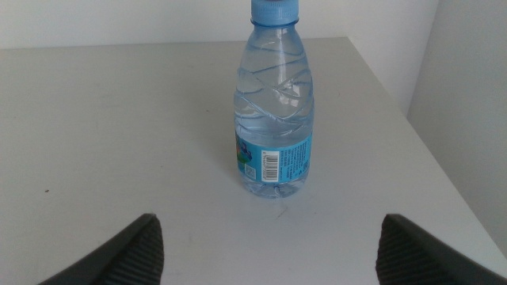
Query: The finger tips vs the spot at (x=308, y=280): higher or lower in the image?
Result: higher
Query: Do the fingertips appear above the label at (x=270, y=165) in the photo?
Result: no
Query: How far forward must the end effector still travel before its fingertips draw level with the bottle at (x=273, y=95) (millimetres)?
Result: 154 millimetres
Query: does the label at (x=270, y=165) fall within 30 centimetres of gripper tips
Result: yes
